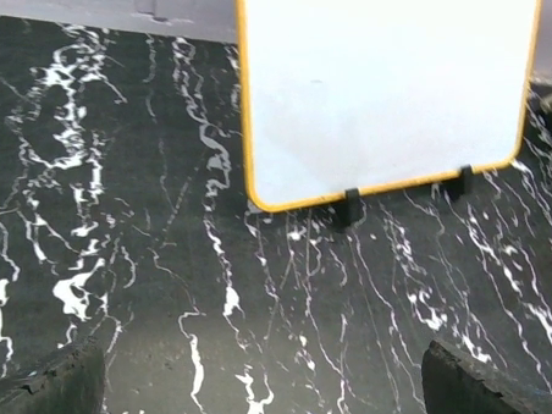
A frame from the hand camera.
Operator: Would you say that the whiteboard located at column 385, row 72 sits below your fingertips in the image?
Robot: No.
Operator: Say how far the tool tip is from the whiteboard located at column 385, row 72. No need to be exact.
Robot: 40 centimeters.
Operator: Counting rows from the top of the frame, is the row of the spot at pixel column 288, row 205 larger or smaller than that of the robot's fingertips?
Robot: Smaller.
